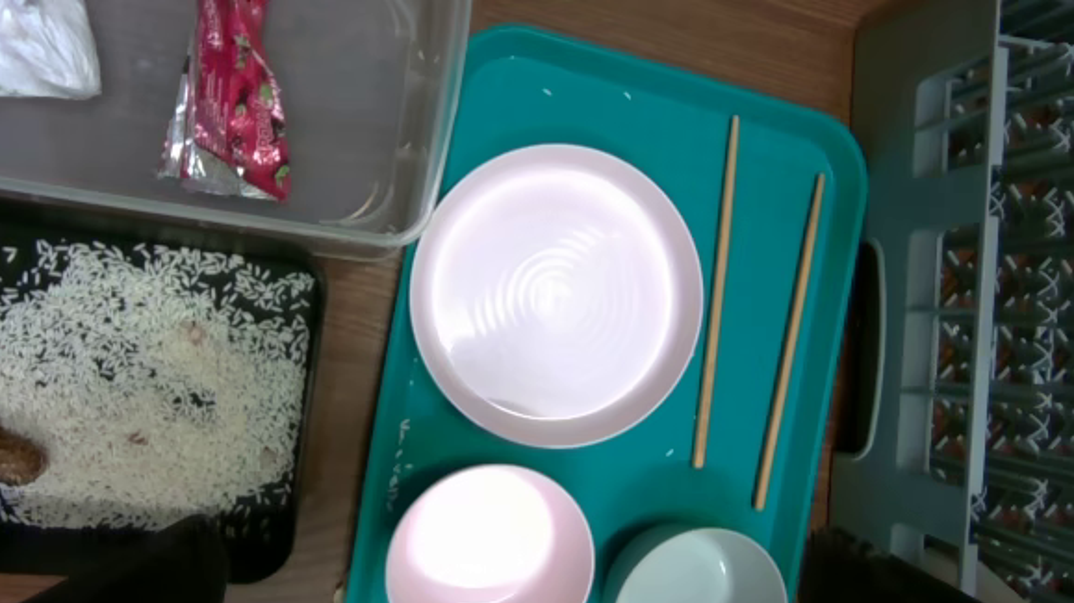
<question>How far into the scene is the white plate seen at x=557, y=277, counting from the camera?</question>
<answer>386 mm.</answer>
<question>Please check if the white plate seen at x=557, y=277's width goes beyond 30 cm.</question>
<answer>Nope.</answer>
